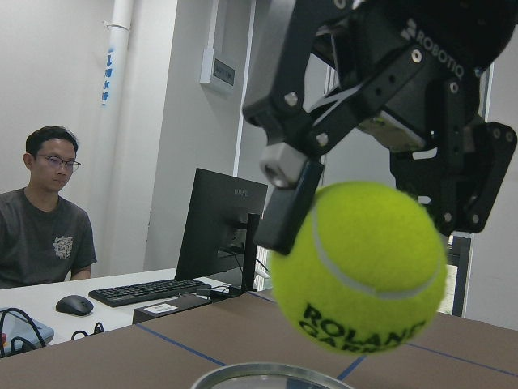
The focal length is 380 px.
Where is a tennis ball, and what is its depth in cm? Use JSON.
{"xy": [358, 284], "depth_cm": 12.6}
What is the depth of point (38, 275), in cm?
149.1
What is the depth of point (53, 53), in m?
2.337
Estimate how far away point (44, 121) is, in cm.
233.1
